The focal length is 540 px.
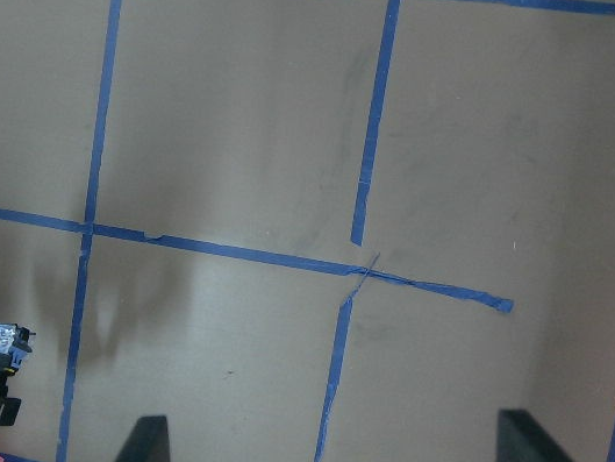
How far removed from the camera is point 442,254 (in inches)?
17.94

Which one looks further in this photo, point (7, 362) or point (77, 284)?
point (77, 284)

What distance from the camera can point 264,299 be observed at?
47.4 centimetres

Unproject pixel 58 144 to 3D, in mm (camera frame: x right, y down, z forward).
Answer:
(-228, -79, 487)

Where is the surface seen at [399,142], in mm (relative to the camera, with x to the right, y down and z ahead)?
(76, -74, 453)

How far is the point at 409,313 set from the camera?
18.15 inches

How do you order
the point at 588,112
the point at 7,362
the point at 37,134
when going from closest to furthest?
the point at 7,362 → the point at 588,112 → the point at 37,134

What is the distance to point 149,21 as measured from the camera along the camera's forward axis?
1.545 feet

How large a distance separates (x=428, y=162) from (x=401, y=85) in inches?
2.65

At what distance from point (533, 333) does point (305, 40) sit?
30.9 centimetres

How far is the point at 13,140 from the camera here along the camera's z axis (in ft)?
1.612

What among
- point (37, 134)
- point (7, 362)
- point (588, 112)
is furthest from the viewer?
point (37, 134)

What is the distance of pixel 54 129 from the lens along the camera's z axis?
0.486 metres

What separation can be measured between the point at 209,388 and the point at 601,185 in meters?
0.371

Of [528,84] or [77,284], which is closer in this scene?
[528,84]

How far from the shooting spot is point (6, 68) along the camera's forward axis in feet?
1.599

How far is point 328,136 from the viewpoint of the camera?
18.09 inches

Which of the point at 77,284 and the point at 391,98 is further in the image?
the point at 77,284

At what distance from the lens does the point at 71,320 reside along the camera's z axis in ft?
1.625

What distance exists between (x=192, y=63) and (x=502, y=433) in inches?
16.19

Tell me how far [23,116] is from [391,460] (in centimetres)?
45.1

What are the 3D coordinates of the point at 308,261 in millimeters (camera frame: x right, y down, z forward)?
(1, 26, 469)

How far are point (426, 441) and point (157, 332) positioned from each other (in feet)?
0.834
